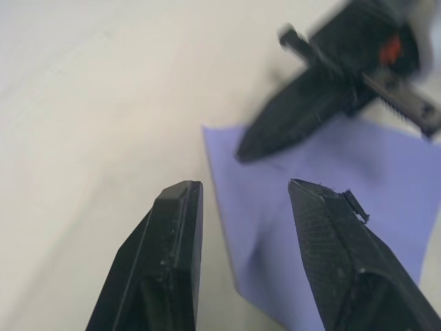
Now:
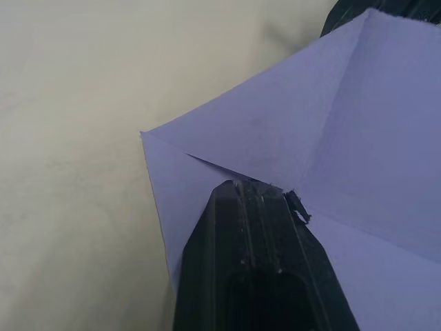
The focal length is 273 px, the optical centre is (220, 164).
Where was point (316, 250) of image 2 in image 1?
on the gripper
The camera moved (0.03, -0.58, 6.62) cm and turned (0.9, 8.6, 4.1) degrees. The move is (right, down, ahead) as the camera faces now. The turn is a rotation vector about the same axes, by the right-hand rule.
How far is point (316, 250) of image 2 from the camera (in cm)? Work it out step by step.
Match in image 1: it moves with the camera, so can't triangulate
Estimated depth ≈ 6.4 cm
